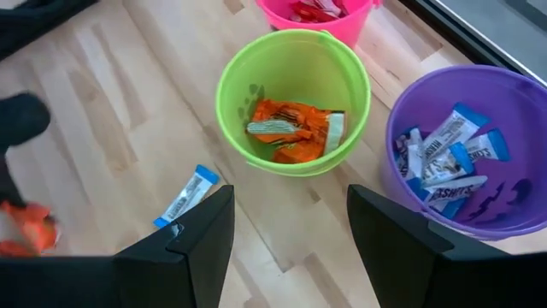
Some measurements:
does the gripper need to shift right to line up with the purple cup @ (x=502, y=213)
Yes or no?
Yes.
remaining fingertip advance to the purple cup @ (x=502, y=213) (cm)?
About 12.0 centimetres.
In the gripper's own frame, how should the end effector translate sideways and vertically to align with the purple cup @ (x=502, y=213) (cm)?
Right: 19.9 centimetres, then down: 8.4 centimetres.
